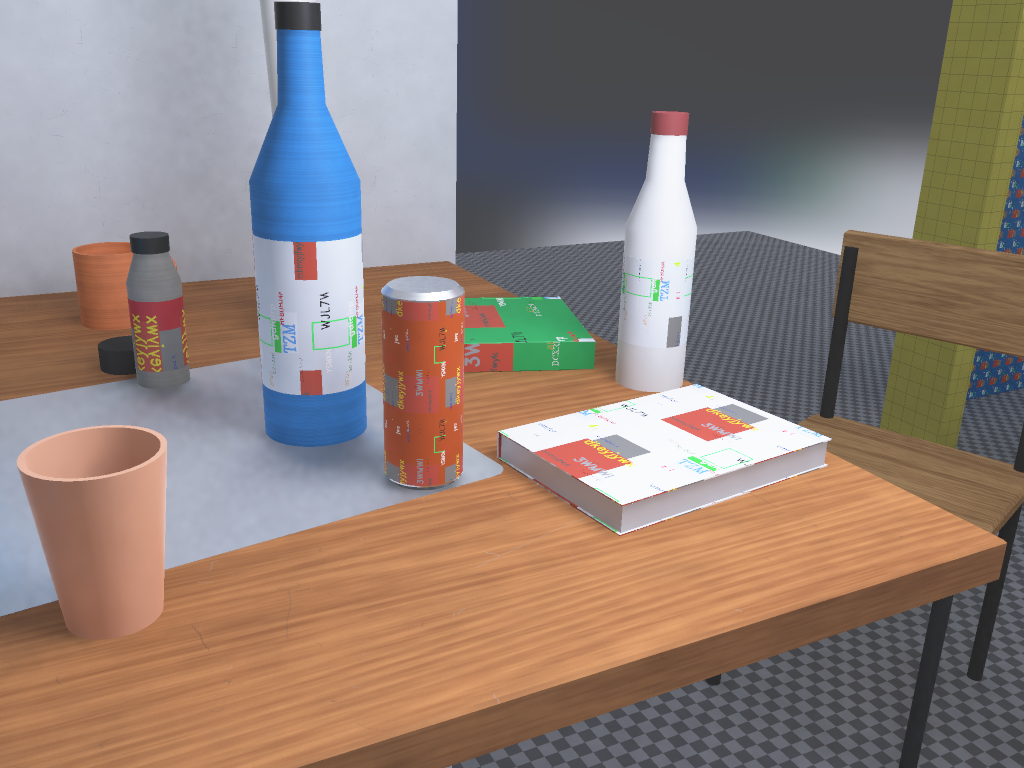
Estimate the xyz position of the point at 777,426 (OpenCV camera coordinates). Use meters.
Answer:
(0.194, 0.031, 0.691)

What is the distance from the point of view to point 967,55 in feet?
8.525

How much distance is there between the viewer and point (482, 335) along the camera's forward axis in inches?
33.99

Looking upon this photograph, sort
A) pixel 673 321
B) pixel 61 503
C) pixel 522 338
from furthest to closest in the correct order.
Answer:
pixel 522 338 → pixel 673 321 → pixel 61 503

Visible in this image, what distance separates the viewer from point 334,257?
64.6cm

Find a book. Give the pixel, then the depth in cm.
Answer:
[660, 455], 63.6 cm

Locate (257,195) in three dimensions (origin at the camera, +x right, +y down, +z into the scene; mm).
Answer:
(-171, -127, 635)

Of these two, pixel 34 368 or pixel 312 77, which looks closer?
pixel 312 77

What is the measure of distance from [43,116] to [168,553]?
682 millimetres

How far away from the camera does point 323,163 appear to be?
62.9 cm

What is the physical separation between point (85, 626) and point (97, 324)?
555 mm

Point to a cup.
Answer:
(101, 524)

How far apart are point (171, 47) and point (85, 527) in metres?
0.779

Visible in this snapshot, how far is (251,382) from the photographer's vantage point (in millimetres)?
810

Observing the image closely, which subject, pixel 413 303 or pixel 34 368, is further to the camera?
pixel 34 368

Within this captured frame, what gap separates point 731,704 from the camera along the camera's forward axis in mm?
1807

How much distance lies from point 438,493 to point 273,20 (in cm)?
50.4

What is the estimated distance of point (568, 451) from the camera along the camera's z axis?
2.092ft

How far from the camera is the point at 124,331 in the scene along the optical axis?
3.084ft
